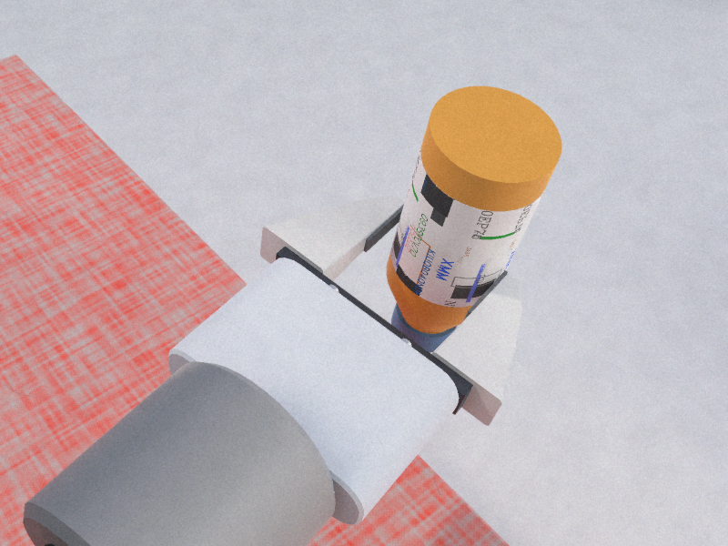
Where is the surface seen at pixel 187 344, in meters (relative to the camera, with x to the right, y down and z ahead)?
(-0.060, 0.024, 0.297)

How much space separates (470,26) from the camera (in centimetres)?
224.0

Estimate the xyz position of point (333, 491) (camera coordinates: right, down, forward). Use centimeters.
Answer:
(-1.0, 6.9, 27.3)

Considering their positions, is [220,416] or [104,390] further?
[104,390]

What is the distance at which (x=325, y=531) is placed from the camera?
16.09 inches

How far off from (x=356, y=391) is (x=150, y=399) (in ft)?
0.223

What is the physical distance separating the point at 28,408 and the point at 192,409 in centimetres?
23.5

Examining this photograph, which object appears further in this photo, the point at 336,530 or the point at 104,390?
the point at 104,390

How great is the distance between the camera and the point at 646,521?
1.280 m

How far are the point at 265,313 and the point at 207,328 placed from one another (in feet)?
0.068

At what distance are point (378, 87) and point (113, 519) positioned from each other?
188.5 centimetres

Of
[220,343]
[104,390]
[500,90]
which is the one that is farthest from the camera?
[104,390]

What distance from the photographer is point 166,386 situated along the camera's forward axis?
0.275 m

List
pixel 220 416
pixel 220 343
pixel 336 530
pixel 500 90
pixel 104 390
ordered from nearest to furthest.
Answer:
1. pixel 220 416
2. pixel 220 343
3. pixel 500 90
4. pixel 336 530
5. pixel 104 390

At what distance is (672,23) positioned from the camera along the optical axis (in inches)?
88.87

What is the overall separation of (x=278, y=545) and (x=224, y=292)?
271 mm

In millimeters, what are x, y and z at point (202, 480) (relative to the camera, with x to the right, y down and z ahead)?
(-46, 59, 246)

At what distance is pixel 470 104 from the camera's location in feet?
1.039

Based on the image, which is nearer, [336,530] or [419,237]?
[419,237]

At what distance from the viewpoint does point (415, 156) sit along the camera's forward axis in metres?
1.870

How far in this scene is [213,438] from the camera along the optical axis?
25.3 centimetres

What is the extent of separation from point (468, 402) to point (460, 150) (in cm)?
9.2

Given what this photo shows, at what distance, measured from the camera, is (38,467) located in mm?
432
